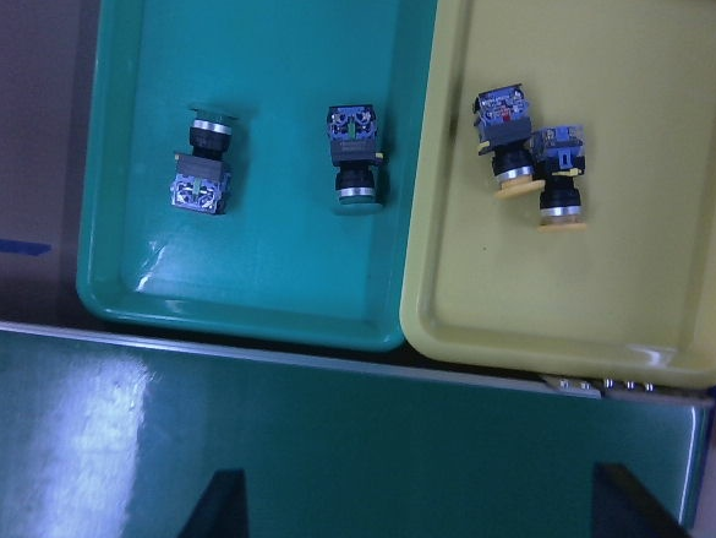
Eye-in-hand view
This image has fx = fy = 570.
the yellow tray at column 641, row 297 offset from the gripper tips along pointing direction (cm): 29.3
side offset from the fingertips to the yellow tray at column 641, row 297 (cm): 19.9 to the right
